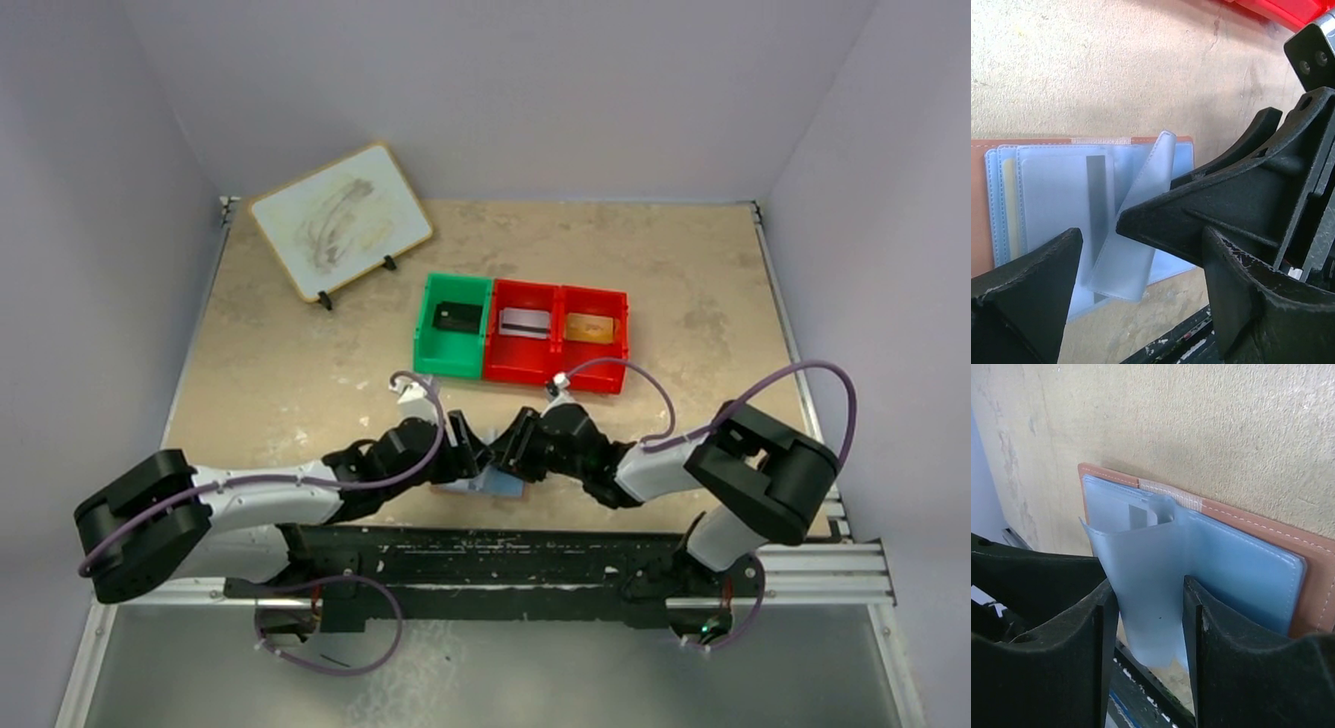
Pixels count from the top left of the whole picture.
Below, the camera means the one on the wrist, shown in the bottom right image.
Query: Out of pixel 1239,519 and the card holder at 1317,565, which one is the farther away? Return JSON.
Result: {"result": "pixel 1239,519"}
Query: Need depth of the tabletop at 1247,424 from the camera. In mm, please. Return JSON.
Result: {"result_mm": 99}
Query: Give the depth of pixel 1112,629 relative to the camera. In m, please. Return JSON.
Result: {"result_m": 0.121}
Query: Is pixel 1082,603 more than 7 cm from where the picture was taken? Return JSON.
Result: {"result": true}
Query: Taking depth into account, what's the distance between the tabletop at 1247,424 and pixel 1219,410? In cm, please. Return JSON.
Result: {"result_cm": 1.3}
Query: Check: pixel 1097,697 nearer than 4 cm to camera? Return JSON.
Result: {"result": false}
